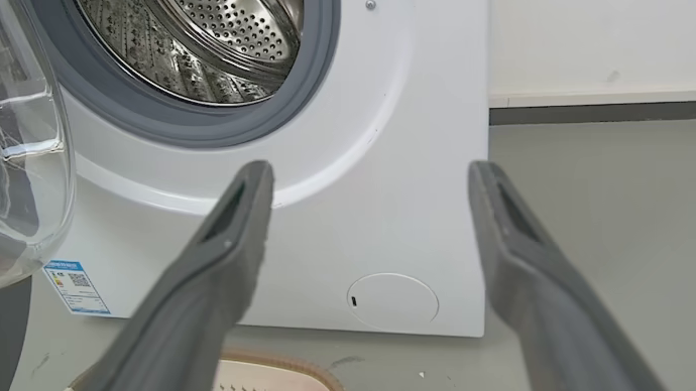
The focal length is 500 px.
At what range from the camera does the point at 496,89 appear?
1.061 m

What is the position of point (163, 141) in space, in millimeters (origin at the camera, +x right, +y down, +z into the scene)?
(-208, -62, 565)

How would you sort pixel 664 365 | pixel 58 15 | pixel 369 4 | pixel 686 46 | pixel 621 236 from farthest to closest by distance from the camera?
1. pixel 686 46
2. pixel 621 236
3. pixel 664 365
4. pixel 58 15
5. pixel 369 4

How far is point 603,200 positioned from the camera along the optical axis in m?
0.880

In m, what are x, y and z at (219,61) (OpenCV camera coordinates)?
(-0.220, -0.227, 0.836)

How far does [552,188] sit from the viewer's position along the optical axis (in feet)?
3.026

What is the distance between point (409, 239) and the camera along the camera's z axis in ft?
1.862

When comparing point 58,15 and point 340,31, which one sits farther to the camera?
point 58,15

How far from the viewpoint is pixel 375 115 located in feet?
1.610

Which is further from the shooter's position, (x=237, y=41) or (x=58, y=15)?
(x=237, y=41)

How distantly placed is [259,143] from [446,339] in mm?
377

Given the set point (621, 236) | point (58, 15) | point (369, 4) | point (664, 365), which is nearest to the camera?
point (369, 4)

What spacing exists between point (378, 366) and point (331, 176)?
0.965 feet

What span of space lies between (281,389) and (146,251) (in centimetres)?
26.0

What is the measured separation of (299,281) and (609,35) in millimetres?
789

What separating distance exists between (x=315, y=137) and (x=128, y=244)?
0.305 meters

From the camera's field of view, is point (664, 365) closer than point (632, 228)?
Yes

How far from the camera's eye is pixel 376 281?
0.620 m

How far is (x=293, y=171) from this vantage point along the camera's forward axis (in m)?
0.552

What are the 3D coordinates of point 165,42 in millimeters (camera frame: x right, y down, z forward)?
(-289, -242, 775)

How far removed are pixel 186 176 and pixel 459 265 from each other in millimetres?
333

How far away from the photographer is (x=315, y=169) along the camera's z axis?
54.6 cm

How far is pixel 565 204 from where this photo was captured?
88.6 centimetres
